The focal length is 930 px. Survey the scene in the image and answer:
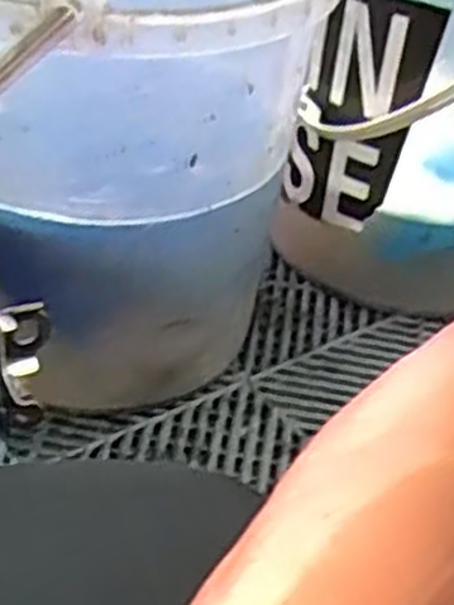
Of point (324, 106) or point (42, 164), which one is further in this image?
point (324, 106)

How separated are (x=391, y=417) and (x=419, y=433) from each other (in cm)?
1.3

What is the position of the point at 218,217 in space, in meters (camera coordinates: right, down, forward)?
(-0.006, -0.056, 0.624)

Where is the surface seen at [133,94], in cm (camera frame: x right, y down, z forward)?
(-5.3, -11.7, 53.0)

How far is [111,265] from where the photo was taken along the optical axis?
0.605 metres

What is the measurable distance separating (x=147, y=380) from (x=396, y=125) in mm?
265

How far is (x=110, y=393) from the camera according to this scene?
26.75 inches

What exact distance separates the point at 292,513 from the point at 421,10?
1.605 ft

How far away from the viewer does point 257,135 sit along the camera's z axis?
60.3cm

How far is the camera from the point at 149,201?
58.7cm

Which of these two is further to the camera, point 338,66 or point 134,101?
point 338,66

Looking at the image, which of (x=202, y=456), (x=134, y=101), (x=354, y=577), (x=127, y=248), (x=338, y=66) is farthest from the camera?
(x=338, y=66)

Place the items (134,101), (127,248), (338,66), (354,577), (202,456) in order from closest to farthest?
1. (354,577)
2. (134,101)
3. (127,248)
4. (202,456)
5. (338,66)

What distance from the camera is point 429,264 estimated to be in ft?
2.606

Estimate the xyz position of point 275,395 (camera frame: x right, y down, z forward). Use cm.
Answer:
(3.8, 7.5, 74.6)

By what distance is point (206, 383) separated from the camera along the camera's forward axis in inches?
29.19

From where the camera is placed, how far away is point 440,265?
2.592 ft

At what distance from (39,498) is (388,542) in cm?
20.9

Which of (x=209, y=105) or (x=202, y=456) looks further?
(x=202, y=456)

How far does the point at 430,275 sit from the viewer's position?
80.0 cm

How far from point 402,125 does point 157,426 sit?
290 mm

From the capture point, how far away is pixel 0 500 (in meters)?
0.451

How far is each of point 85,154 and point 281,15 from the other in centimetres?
13.6
